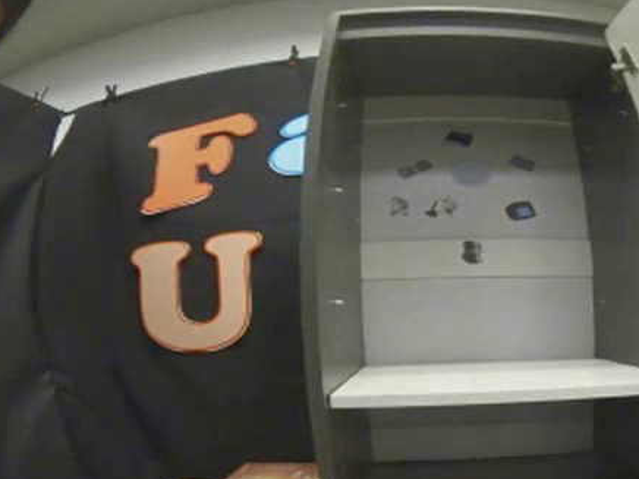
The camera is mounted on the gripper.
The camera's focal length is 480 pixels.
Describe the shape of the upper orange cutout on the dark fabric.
It is shaped like a capital letter F.
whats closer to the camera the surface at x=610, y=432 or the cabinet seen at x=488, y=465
I'd say the surface at x=610, y=432.
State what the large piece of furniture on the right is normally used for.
It is normally used for storing things.
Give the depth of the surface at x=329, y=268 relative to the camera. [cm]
Roughly 52.6 centimetres from the viewpoint.
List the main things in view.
Cabinet, shelf, black curtain, decorative letters
